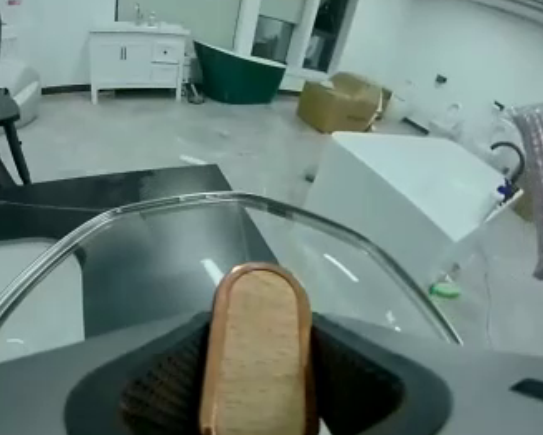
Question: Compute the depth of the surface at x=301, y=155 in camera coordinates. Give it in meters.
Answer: 2.216 meters

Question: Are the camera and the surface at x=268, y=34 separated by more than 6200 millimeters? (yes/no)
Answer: No

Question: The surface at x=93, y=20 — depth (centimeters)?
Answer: 186.9 centimeters

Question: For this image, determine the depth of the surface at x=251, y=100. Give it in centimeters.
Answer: 294.9 centimeters

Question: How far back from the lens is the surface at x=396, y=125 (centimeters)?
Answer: 403.2 centimeters

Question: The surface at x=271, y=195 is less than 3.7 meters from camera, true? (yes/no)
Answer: Yes

